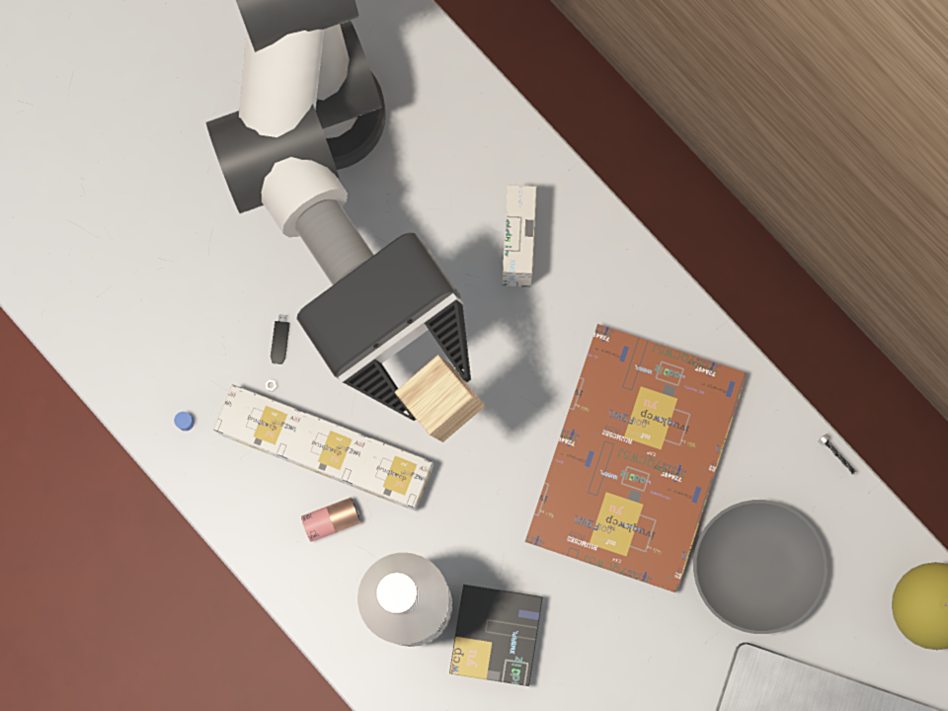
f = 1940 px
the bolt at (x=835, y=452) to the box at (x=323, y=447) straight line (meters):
0.48
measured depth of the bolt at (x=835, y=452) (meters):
1.81
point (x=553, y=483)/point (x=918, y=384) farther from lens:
point (x=918, y=384)
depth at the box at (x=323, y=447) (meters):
1.78
